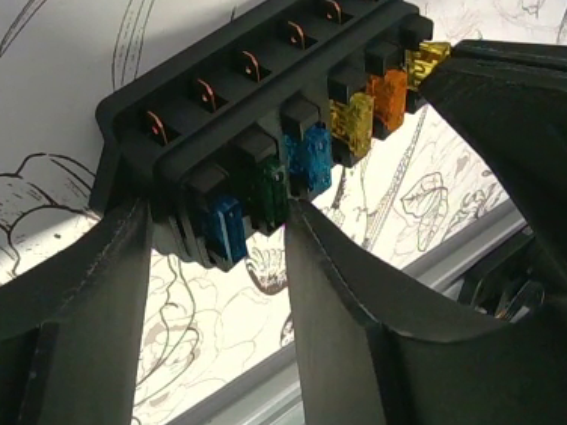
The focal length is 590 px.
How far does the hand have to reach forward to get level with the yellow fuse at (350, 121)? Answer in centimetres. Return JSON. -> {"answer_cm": 2.1}
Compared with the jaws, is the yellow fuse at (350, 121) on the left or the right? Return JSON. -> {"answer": "right"}
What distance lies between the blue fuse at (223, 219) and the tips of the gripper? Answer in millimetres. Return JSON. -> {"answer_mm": 19}
